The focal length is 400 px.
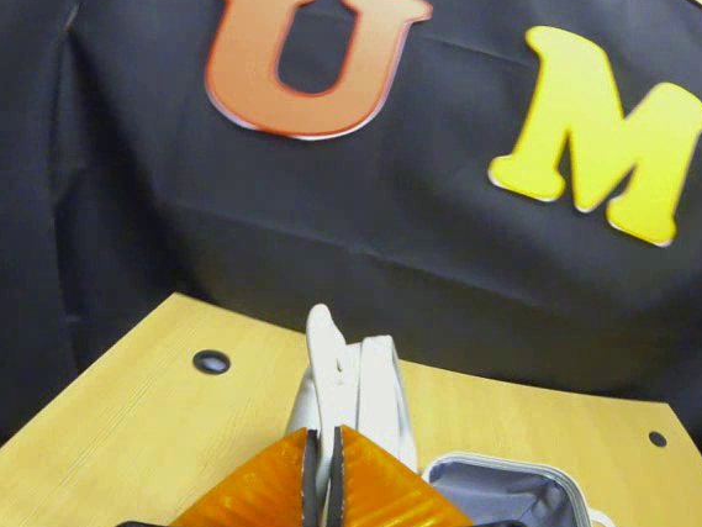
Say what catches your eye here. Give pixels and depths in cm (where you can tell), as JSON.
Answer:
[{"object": "lid", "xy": [388, 383]}, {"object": "case", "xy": [522, 510], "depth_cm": 35.3}]

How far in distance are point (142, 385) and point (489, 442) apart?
18.55 inches

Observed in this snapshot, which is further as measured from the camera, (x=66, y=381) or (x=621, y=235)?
(x=66, y=381)

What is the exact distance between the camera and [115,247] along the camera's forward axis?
0.580 metres

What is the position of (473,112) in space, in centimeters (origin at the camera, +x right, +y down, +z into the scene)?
(16.5, -22.7, 46.9)

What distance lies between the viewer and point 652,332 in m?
0.550

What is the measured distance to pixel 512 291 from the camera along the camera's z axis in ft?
1.810

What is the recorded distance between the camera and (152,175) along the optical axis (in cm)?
52.4

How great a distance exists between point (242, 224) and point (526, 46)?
19.87 inches

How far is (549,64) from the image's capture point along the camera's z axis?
42.5 centimetres

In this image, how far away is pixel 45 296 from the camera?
0.531 metres

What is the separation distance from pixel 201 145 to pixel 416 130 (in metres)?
0.304

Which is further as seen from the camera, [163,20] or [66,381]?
[66,381]

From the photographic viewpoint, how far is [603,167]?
46.4 centimetres

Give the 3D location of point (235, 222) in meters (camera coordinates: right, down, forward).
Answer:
(-0.169, -0.068, 0.552)

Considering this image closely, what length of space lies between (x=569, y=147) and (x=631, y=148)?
111 mm

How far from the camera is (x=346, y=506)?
0.276 ft

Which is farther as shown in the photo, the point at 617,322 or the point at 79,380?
the point at 617,322
